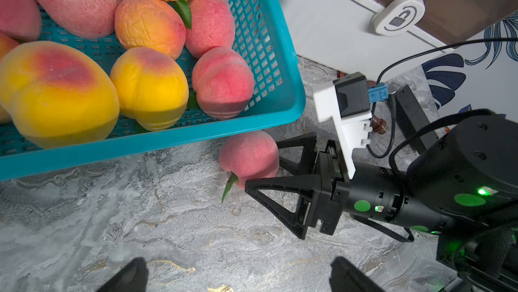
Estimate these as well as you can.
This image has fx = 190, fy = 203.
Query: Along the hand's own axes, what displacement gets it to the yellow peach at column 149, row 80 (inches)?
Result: 3.4 inches left, 2.6 inches up, 5.4 inches forward
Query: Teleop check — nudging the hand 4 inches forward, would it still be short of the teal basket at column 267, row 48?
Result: yes
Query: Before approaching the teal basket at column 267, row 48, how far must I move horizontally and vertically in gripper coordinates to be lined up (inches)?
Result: 1.3 inches right, 3.7 inches up
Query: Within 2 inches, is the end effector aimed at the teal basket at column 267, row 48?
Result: no
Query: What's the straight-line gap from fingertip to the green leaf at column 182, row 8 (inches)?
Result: 10.4 inches
